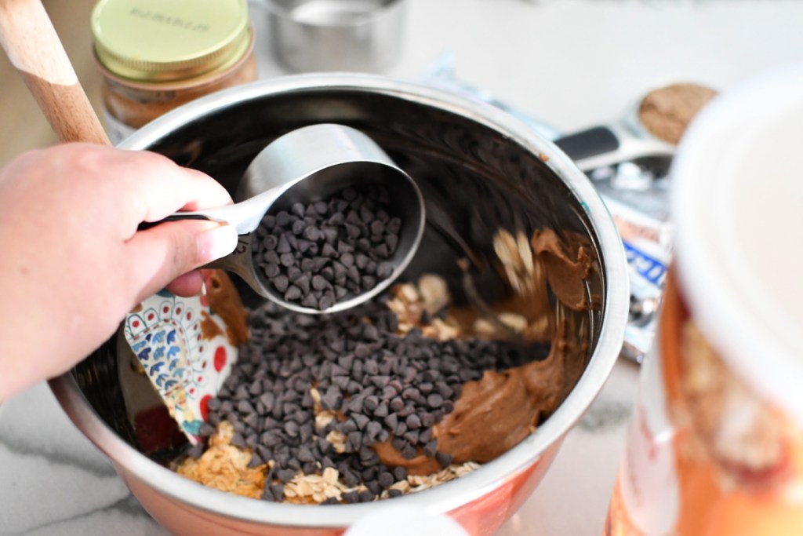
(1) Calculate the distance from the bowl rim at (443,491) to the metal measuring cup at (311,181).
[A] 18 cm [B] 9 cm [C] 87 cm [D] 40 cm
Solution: [A] 18 cm
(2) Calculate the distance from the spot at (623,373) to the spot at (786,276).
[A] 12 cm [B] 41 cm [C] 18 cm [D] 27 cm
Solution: [D] 27 cm
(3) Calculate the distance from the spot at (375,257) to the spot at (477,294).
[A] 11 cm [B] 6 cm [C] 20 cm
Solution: [B] 6 cm
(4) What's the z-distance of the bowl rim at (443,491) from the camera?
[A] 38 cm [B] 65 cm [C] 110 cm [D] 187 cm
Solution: [A] 38 cm
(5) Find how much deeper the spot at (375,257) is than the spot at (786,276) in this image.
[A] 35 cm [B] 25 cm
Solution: [B] 25 cm
